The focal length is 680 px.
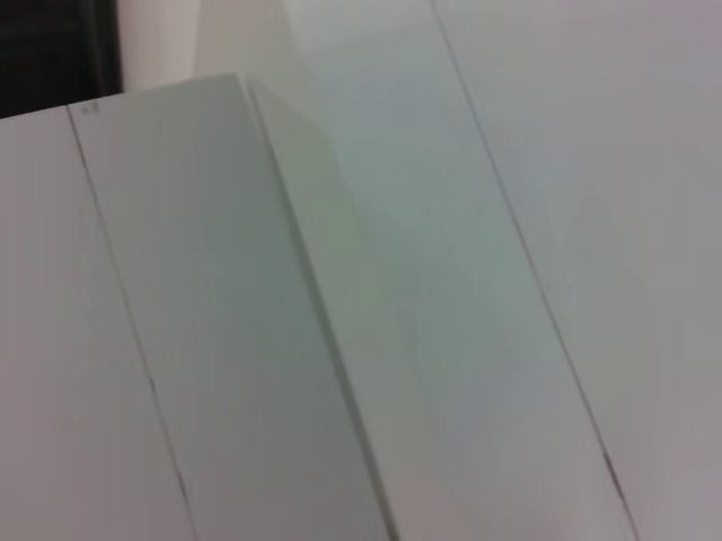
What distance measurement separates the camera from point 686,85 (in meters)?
0.45

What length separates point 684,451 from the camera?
1.766ft

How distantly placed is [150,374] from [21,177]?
1.479 feet

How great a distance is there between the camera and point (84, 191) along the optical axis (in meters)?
1.32

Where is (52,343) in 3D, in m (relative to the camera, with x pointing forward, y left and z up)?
(1.269, 0.582, -0.130)

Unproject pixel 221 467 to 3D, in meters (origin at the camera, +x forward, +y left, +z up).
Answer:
(1.279, 0.274, -0.363)

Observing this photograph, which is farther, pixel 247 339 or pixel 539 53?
pixel 247 339

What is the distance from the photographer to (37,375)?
1.26 metres

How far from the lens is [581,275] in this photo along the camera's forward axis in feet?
1.93

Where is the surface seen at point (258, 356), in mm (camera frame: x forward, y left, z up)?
(1313, 211, -162)

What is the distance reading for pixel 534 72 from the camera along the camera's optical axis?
57.4 cm

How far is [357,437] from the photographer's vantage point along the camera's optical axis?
4.250 feet

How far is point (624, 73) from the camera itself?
1.609 feet

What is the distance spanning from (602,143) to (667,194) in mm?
68

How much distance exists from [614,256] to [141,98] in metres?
1.09

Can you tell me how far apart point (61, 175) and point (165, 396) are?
0.47 metres

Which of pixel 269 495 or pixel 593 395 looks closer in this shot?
pixel 593 395

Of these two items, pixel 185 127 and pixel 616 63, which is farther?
pixel 185 127

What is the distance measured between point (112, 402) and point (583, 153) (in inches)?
40.26

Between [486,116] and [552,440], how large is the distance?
33.2cm

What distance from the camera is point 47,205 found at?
1.31 m
